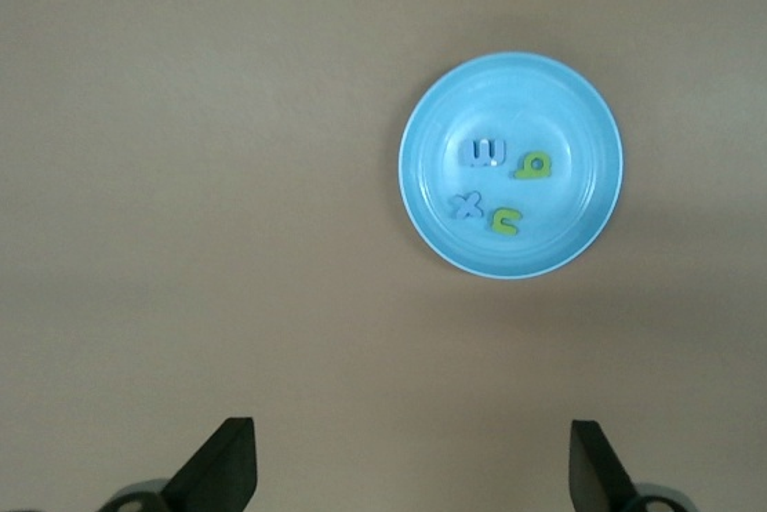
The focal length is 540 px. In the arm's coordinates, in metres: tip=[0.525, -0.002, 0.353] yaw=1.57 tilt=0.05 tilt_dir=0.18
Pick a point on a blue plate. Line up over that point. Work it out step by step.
Blue plate: pixel (552, 98)
Spot straight below the gripper: (431, 261)
Gap right in the image ≈ 0.112 m
Gap up in the image ≈ 0.149 m
Image right, in the arm's axes = (cos(yaw), sin(yaw)) = (cos(1.57), sin(1.57)) = (0.001, 1.000)
Image up, in the arm's axes = (-sin(yaw), cos(yaw)) = (-1.000, 0.001)
Move = gap right * image right + gap up * image up = 0.112 * (0.001, 1.000) + 0.149 * (-1.000, 0.001) = (-0.149, 0.112) m
Goal = tip + move = (0.525, -0.002) + (-0.149, 0.112) = (0.376, 0.110) m
Distance to move = sqrt((-0.149)^2 + 0.112^2) = 0.186 m
Lined up before moving (within 0.02 m)? 0.186 >= 0.02, so no
